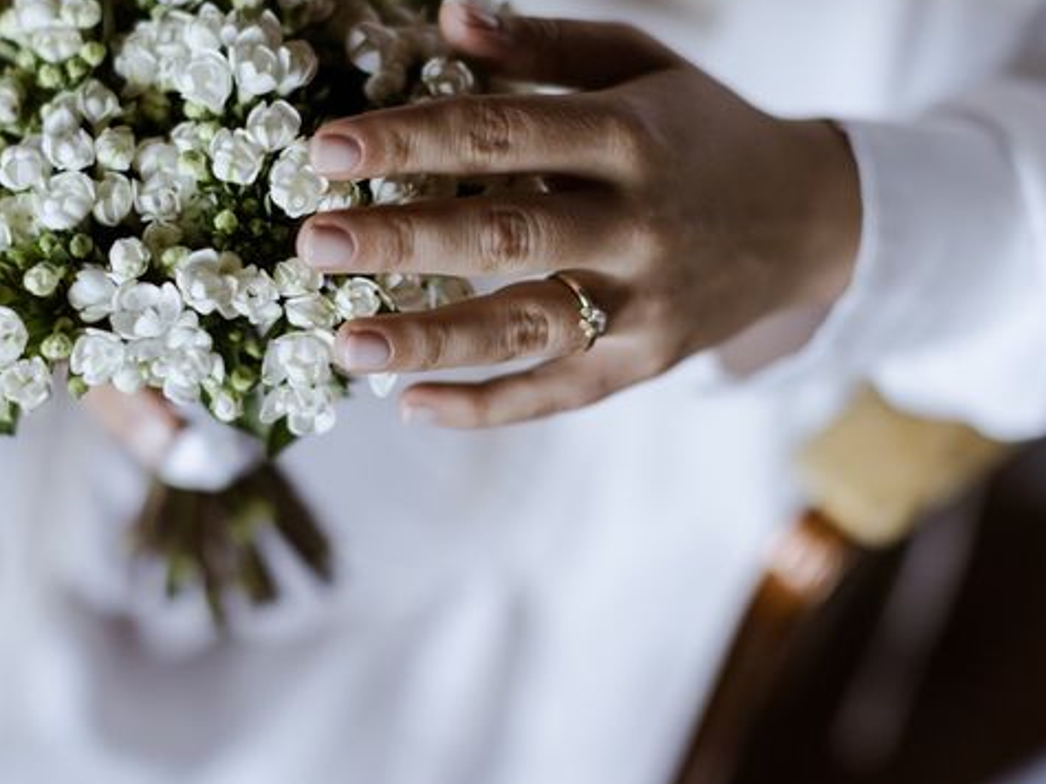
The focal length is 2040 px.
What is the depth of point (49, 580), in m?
0.79
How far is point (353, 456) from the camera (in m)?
0.83
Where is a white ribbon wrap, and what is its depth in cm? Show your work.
Pixel: (208, 454)
Edge pixels: (159, 467), (263, 445)
Apparent size = √((263 − 159)² + (467 − 445)²) = 106 px
True size ≈ 3.7 cm
Depth = focal length × true size / apparent size = 2040 × 3.7 / 106 = 71.2 cm
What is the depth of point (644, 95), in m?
0.63
